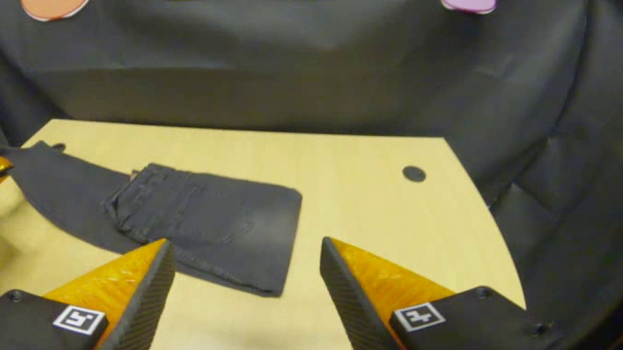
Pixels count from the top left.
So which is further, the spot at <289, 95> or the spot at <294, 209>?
spot at <289, 95>

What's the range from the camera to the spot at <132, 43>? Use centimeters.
47.7

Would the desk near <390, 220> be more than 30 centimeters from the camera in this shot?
yes

